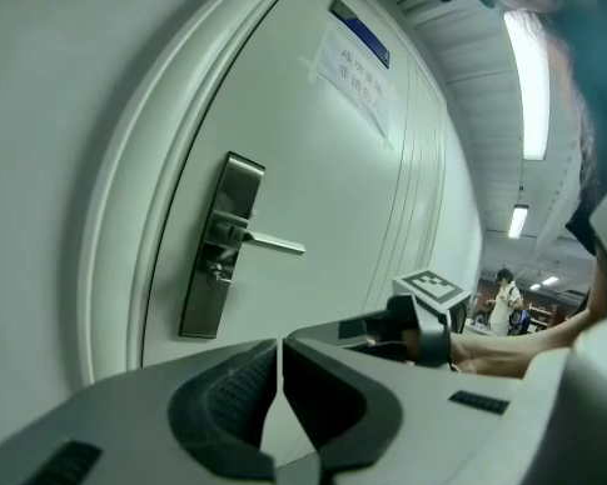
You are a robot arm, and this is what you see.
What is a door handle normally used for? It is used to open and close a door.
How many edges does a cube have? A cube has 12 edges.
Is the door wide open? No, the door is shut.
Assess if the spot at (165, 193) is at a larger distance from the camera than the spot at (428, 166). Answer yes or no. no
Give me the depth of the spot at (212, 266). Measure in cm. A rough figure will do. ~28 centimeters
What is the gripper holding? The gripper isn't holding anything.
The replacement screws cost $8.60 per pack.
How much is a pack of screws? $8.60 per pack
